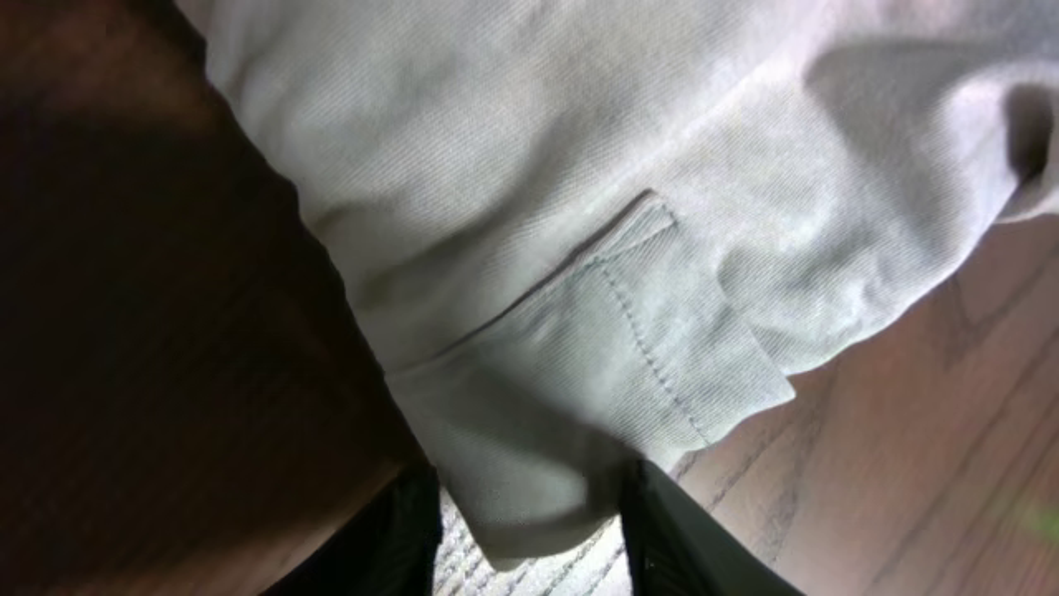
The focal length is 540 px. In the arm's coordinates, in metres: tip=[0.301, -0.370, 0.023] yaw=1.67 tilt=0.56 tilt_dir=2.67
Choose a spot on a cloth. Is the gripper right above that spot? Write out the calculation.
Cloth: at (641, 192)
Going straight down, the gripper lands at: (527, 488)
Offset right in the image ≈ 0.011 m
Offset up in the image ≈ 0.049 m
Image right, in the arm's axes = (cos(yaw), sin(yaw)) = (cos(1.67), sin(1.67)) = (-0.099, 0.995)
Image up, in the arm's axes = (-sin(yaw), cos(yaw)) = (-0.995, -0.099)
Move = offset right × image right + offset up × image up = 0.011 × (-0.099, 0.995) + 0.049 × (-0.995, -0.099) = (-0.050, 0.006) m
New position = tip + move = (0.301, -0.370) + (-0.050, 0.006) = (0.251, -0.364) m
Distance to move = √((-0.050)² + 0.006²) = 0.050 m
Lined up (within 0.02 m)? 0.050 ≥ 0.02, so no
